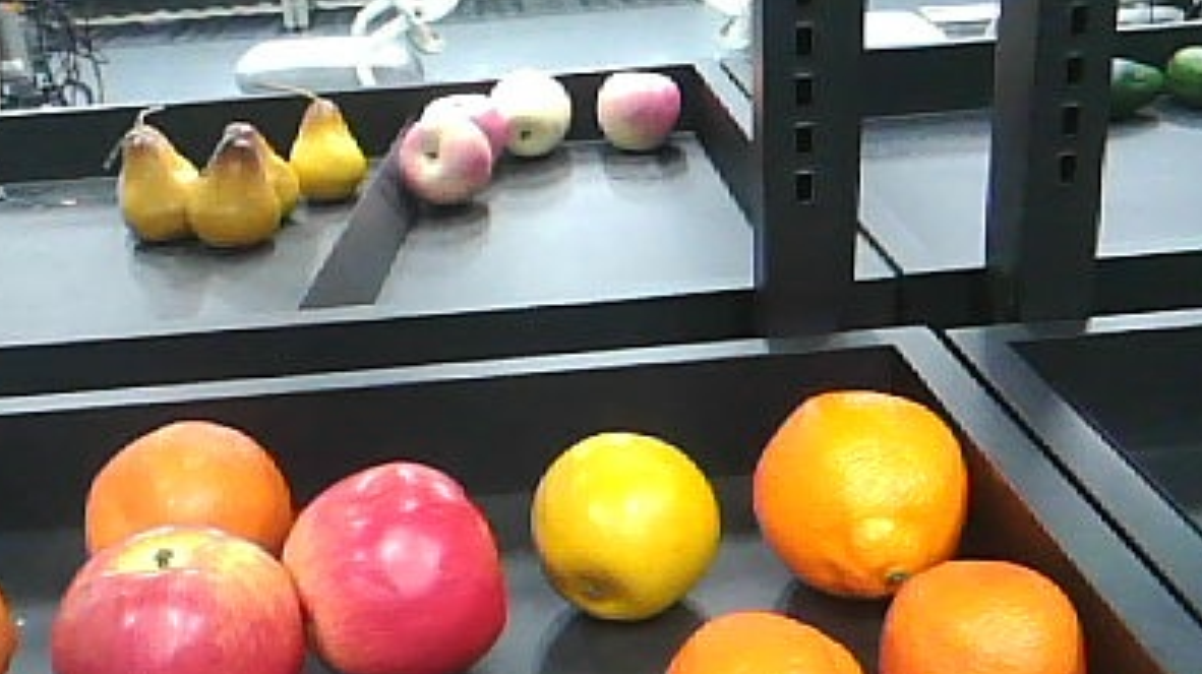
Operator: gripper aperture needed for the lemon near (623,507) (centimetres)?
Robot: That'd be about 8.4 centimetres.
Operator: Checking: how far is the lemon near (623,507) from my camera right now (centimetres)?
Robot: That's 65.5 centimetres.
